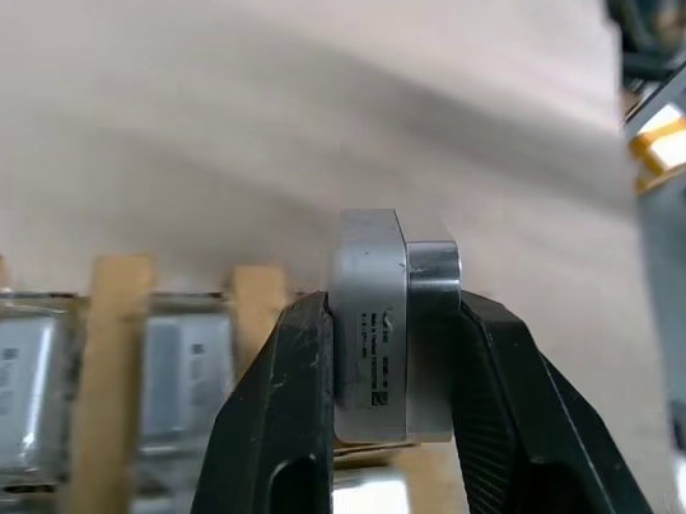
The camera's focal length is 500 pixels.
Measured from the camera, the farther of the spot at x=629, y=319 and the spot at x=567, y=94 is the spot at x=567, y=94.
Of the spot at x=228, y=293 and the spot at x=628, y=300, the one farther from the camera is the spot at x=628, y=300.
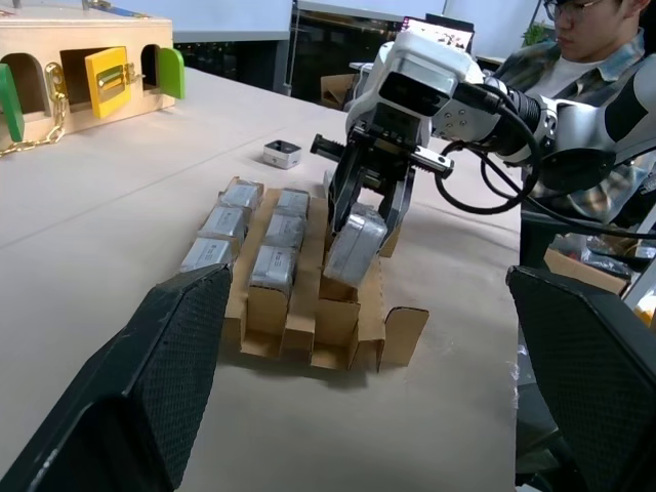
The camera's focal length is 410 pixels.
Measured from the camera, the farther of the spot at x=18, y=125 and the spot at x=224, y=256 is the spot at x=18, y=125.
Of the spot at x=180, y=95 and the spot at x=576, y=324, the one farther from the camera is the spot at x=180, y=95.
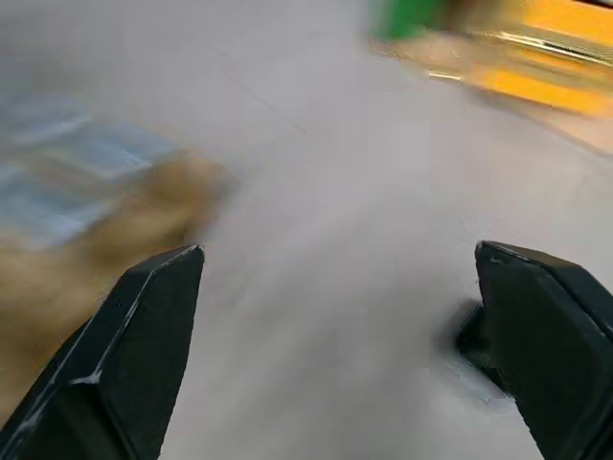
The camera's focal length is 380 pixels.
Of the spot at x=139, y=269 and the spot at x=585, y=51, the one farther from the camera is the spot at x=585, y=51.
